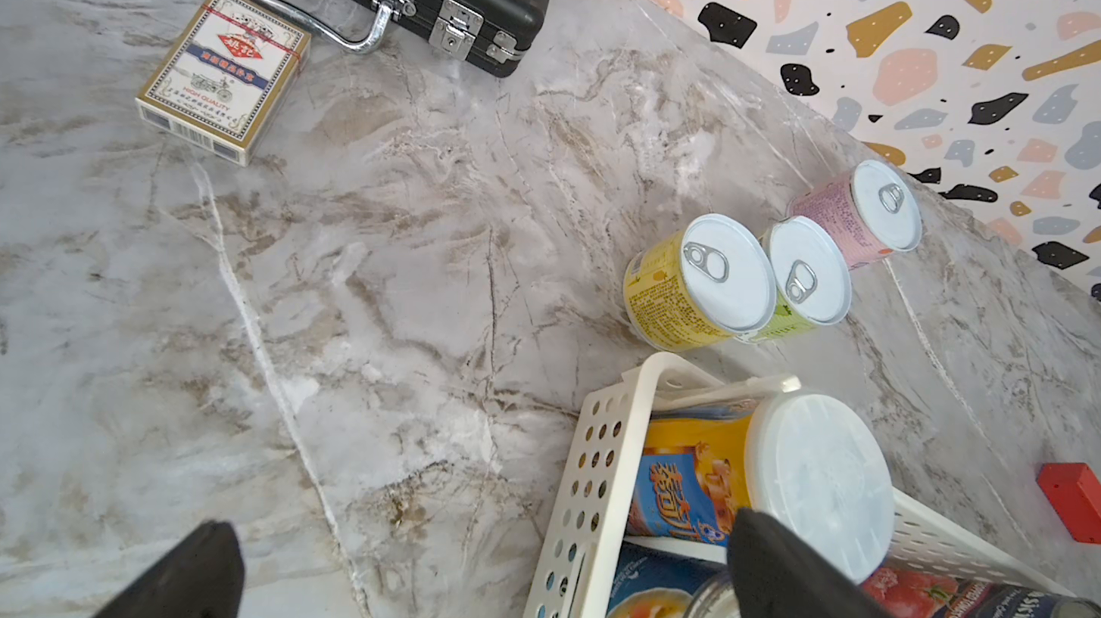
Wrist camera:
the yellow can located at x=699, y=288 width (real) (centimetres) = 9.5
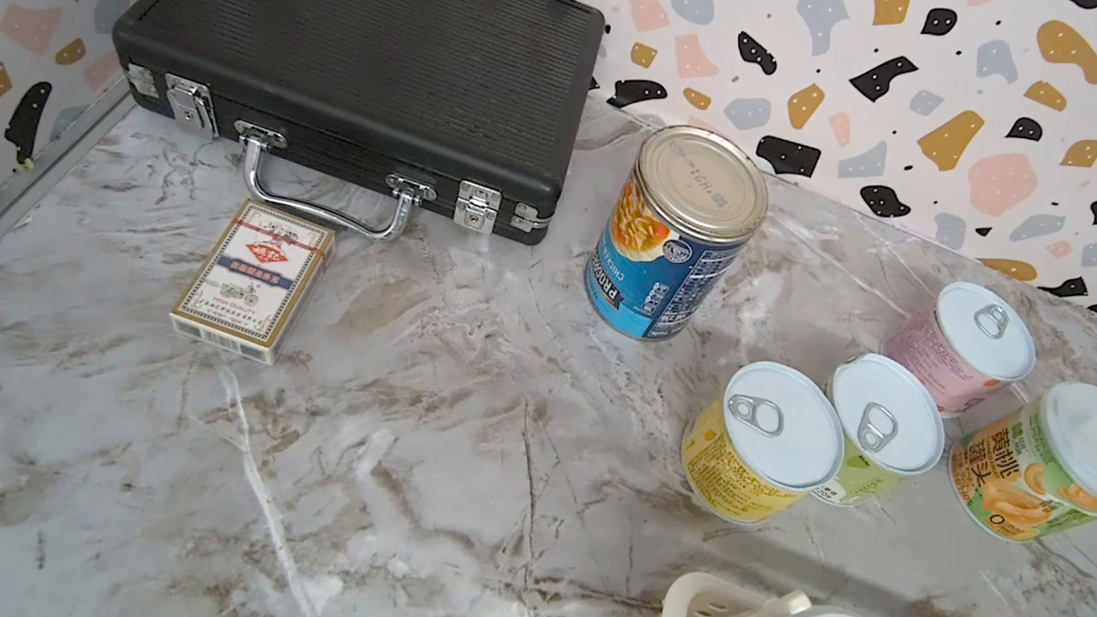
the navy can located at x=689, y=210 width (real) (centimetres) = 7.6
